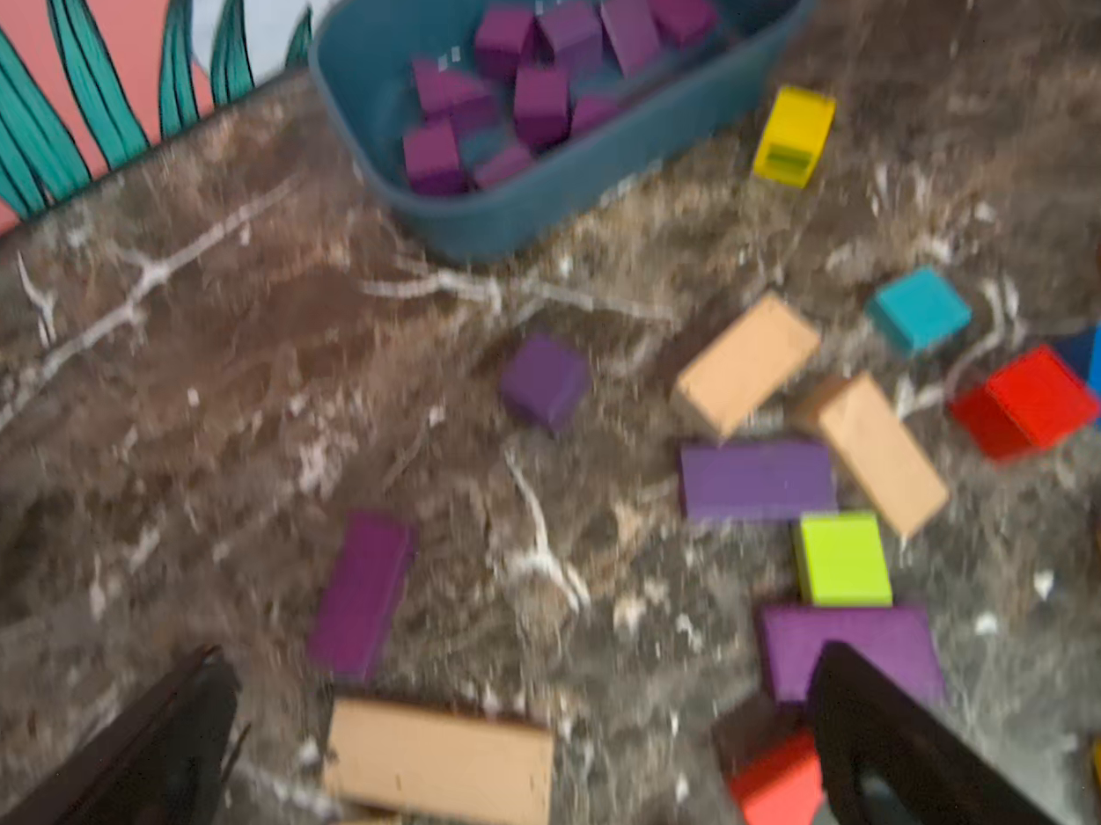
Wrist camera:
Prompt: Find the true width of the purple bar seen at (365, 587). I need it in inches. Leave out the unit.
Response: 1.2

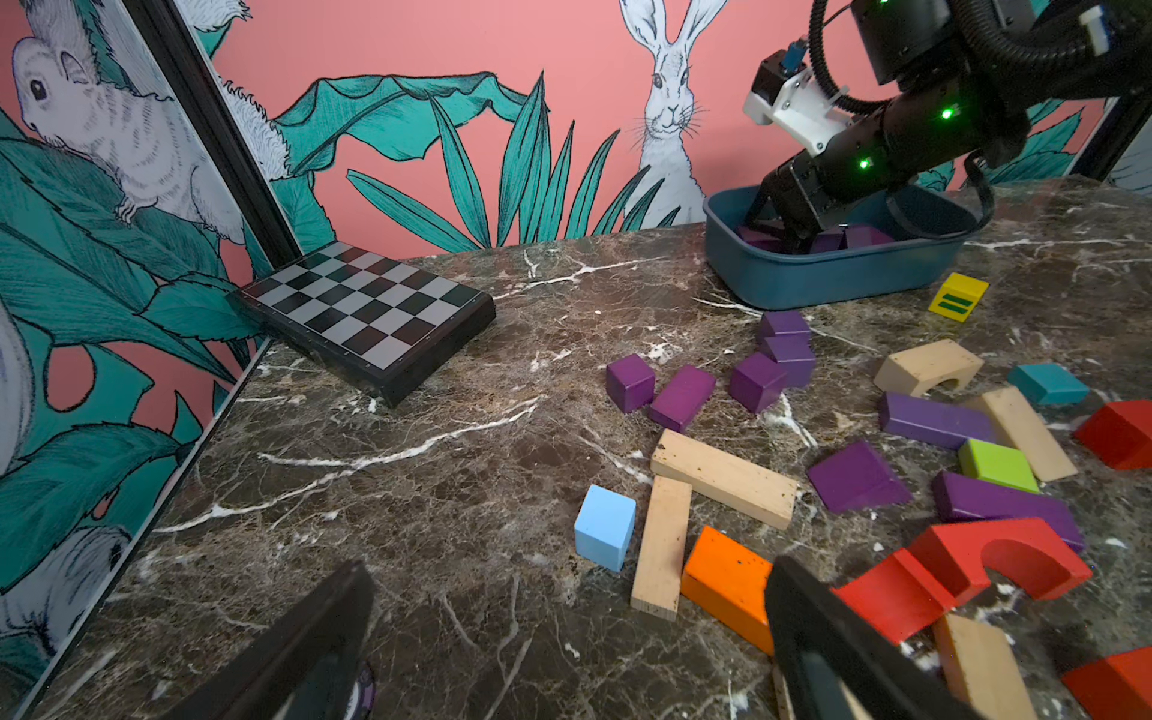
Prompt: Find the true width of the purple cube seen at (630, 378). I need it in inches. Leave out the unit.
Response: 1.6

